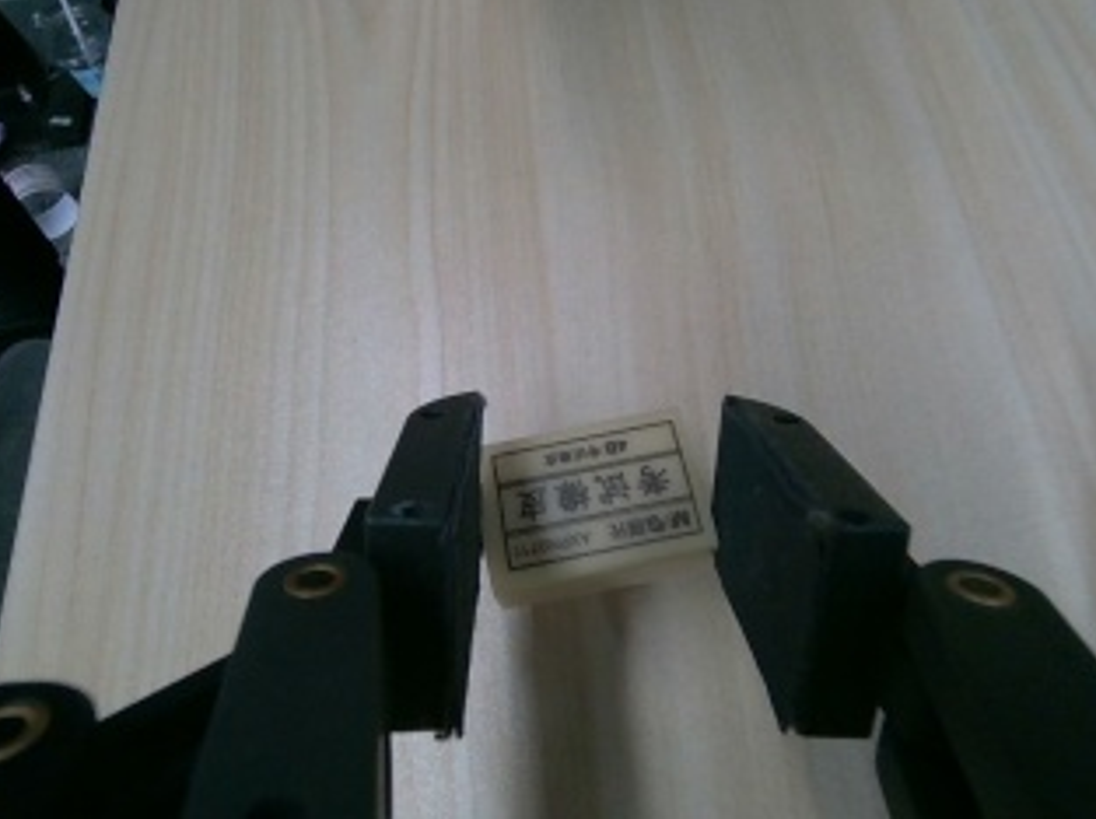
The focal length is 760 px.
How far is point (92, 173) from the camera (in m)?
0.18
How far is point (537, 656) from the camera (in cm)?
12.6
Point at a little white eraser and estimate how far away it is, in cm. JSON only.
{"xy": [593, 495], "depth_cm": 12.3}
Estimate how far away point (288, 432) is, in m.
0.15
